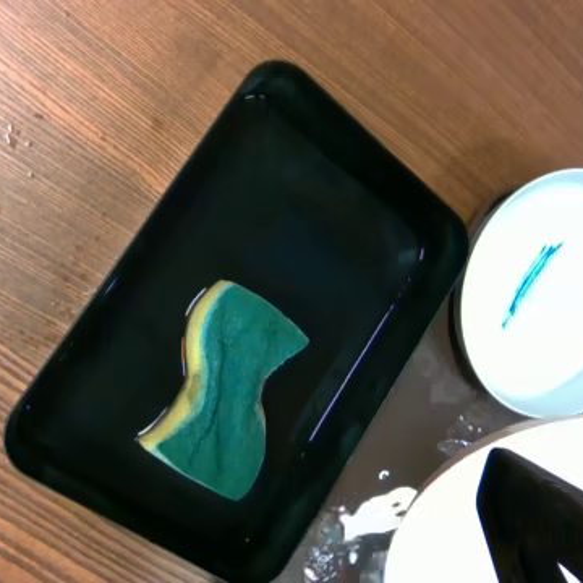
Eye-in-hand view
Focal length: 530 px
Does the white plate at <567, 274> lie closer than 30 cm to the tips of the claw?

No

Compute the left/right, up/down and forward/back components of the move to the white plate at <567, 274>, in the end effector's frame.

27.7 cm to the right, 9.7 cm down, 30.9 cm forward

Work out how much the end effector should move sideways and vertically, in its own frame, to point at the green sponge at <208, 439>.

0.6 cm to the left, 15.4 cm down

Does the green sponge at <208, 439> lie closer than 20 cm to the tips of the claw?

No

